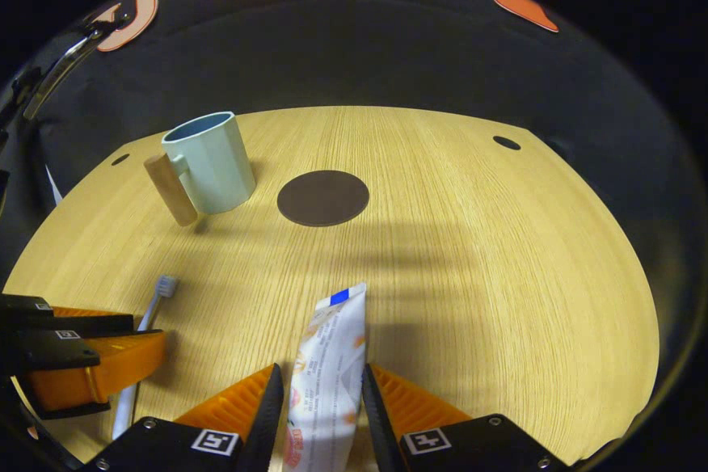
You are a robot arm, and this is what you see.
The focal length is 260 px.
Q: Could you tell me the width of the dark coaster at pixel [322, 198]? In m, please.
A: around 0.091 metres
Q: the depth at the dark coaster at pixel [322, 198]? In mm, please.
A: around 246 millimetres
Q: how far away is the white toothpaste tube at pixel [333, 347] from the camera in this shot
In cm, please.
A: around 13.5 centimetres
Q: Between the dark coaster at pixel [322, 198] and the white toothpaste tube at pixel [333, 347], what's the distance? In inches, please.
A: around 6.5 inches
